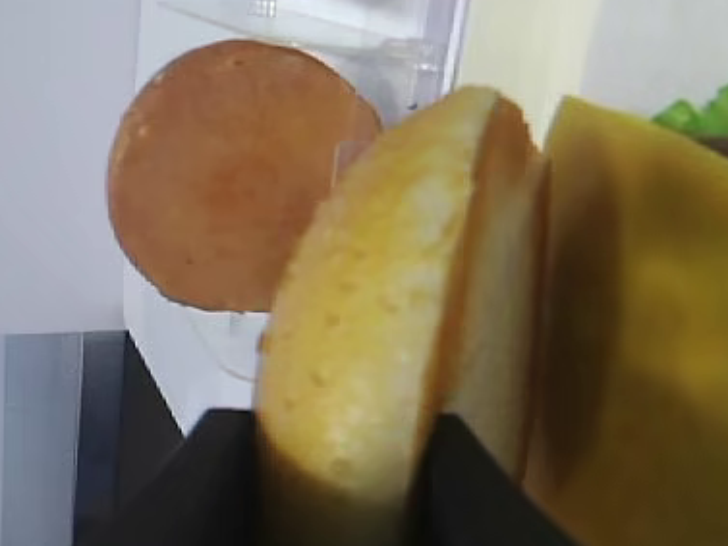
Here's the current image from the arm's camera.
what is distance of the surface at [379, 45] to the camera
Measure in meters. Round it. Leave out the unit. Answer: 0.34
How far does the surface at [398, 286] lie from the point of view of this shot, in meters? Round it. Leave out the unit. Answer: 0.11
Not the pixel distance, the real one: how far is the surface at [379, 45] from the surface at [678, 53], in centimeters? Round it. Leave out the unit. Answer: 15
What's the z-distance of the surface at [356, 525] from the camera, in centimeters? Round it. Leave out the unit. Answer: 11
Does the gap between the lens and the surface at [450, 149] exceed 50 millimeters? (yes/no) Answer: Yes
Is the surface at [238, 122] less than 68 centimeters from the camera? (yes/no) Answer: Yes
